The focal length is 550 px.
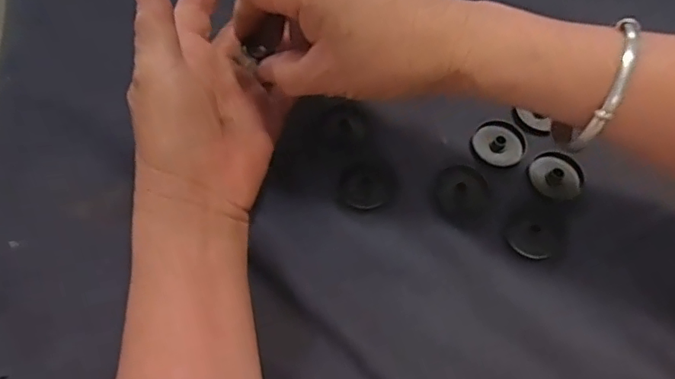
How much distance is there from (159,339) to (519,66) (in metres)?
0.20

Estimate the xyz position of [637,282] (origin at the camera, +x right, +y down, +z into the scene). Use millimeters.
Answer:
(165, 51, 303)

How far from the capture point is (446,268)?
1.028 ft

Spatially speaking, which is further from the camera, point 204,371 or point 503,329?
point 503,329

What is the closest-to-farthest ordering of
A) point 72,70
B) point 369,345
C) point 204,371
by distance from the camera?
1. point 204,371
2. point 369,345
3. point 72,70

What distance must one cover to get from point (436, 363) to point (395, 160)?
12.2 cm

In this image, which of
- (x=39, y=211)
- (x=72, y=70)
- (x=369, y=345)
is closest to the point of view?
(x=369, y=345)

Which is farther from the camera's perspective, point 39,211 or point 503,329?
point 39,211

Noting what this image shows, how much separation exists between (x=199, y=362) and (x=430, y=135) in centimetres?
19.3

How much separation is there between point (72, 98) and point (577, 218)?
32.5 cm

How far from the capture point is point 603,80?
0.755 ft

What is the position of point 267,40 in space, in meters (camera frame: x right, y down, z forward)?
(-0.040, -0.084, 0.310)

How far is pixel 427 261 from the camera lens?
12.39 inches

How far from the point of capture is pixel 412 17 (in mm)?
244

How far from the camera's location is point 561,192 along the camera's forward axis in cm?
32.6

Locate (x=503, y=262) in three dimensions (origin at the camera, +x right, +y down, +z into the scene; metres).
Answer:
(0.094, 0.042, 0.312)

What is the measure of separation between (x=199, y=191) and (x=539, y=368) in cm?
19.9

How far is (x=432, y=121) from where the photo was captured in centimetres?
34.9

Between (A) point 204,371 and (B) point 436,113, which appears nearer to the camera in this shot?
(A) point 204,371

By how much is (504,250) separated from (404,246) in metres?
0.06

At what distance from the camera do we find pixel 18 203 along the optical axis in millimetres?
332

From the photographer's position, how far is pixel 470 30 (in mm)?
246

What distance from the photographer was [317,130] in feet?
1.12
